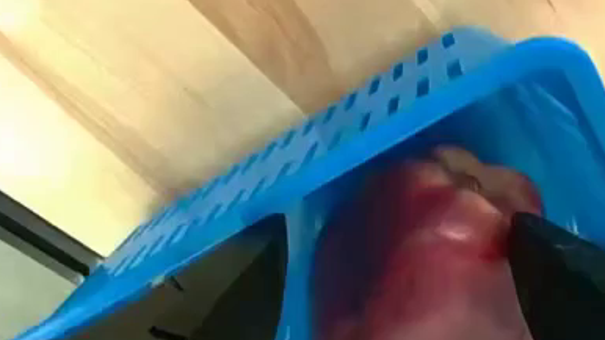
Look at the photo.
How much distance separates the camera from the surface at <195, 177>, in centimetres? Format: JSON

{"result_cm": 16.5}

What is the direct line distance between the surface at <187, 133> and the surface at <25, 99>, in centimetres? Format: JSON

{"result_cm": 4.4}

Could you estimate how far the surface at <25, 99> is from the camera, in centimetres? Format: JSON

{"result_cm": 15.1}

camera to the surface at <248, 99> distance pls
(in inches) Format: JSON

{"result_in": 5.8}

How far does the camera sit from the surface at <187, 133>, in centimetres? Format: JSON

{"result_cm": 15.5}

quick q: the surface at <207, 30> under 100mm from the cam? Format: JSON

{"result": false}

